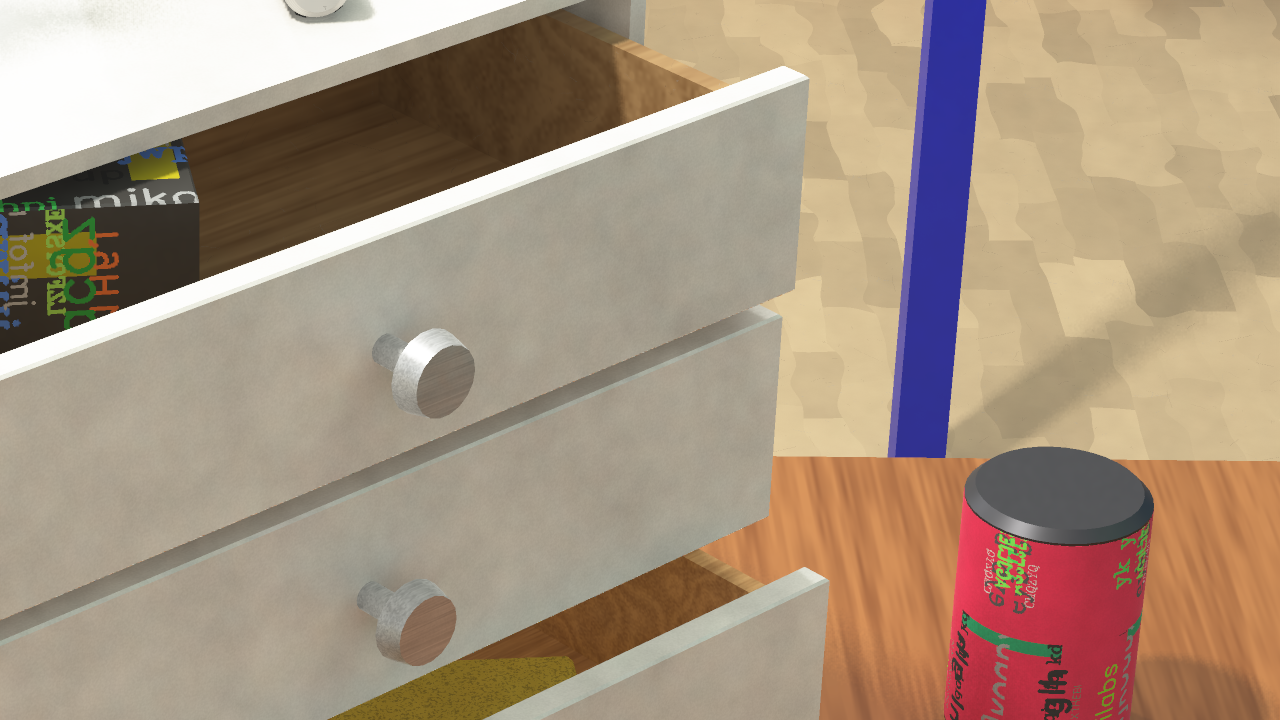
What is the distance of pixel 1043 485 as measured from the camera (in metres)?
1.73

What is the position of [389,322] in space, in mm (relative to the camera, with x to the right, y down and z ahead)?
(-76, -11, 1353)

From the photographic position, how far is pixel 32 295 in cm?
137.0

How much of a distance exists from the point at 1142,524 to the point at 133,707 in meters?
0.51

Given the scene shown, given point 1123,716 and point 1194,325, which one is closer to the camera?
point 1123,716

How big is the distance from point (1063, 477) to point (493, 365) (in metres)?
0.40

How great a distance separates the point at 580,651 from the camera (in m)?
1.62

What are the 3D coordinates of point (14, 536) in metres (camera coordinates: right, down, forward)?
(-0.179, 0.051, 1.272)

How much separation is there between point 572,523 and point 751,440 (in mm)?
85

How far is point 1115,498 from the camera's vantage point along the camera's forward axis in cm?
172.2

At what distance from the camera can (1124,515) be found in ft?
5.61

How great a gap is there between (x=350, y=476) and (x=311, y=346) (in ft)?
0.23

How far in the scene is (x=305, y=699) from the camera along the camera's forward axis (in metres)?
1.40

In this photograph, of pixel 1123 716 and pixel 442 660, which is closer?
pixel 442 660

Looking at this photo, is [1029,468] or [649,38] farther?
[649,38]

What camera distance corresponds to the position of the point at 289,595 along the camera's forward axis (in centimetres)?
137.3

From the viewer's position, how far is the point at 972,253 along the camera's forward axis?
3.65 m

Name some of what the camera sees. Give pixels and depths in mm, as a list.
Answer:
- can (1048,588): 1706 mm
